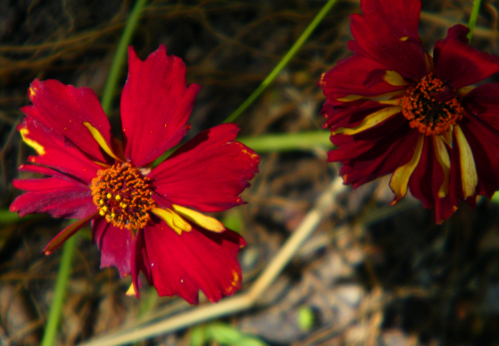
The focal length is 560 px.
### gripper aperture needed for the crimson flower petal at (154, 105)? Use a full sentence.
The width across the crimson flower petal at (154, 105) works out to 0.9 cm.

